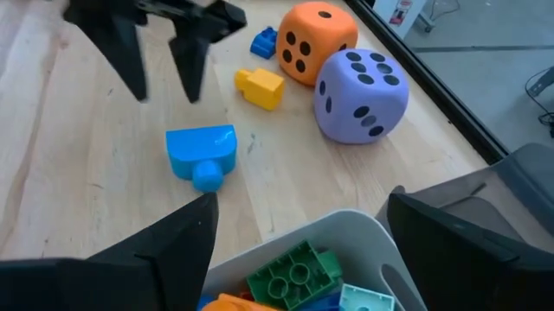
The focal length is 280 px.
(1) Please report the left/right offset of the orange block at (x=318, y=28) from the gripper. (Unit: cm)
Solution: Something like 3.5 cm right.
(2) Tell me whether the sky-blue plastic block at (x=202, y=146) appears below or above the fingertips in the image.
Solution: The sky-blue plastic block at (x=202, y=146) appears above the fingertips in the image.
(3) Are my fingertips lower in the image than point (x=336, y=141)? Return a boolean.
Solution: True.
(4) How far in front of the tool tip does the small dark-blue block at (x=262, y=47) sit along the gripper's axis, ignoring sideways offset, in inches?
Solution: Approx. 13.0 in.
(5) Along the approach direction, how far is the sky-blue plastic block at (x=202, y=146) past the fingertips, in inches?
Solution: The sky-blue plastic block at (x=202, y=146) is 5.6 in ahead.
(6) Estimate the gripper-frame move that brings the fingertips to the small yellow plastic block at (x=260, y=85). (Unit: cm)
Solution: Using the gripper's own axes, the move from the fingertips to the small yellow plastic block at (x=260, y=85) is 3.1 cm left, 2.1 cm up and 23.0 cm forward.
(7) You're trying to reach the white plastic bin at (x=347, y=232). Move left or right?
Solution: My answer: right.
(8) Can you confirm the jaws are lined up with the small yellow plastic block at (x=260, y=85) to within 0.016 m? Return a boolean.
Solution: False
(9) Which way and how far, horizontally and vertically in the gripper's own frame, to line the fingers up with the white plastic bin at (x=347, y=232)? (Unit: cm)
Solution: In gripper coordinates, pointing the fingers straight at the white plastic bin at (x=347, y=232) calls for a shift of 3.7 cm right and 6.1 cm down.
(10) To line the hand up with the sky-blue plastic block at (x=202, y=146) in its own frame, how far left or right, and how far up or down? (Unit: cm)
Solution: To line the gripper up with the sky-blue plastic block at (x=202, y=146) in its own frame, it should move 7.8 cm left and 2.4 cm down.
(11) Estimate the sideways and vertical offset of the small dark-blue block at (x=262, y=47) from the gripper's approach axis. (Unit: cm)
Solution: To center the small dark-blue block at (x=262, y=47) on the tool axis, the gripper moves 3.3 cm left and 6.2 cm up.
